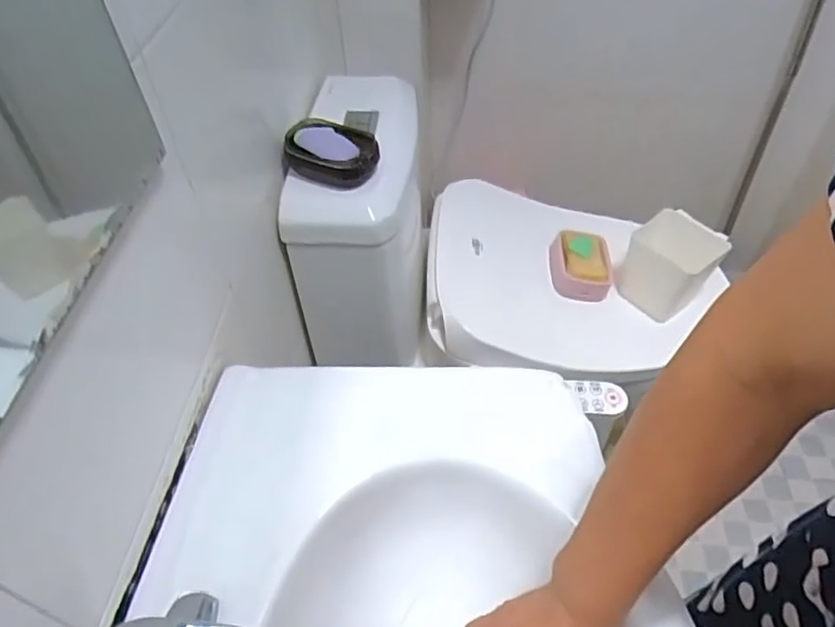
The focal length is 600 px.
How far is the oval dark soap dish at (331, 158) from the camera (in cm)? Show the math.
Edges: (283, 142), (377, 166)
Physical size ≈ 12.0 cm
Size in pixels = √((377 − 283)² + (166 − 142)²) = 97 px
Depth = focal length × physical size / size in pixels = 600 × 12.0 / 97 = 74.2 cm
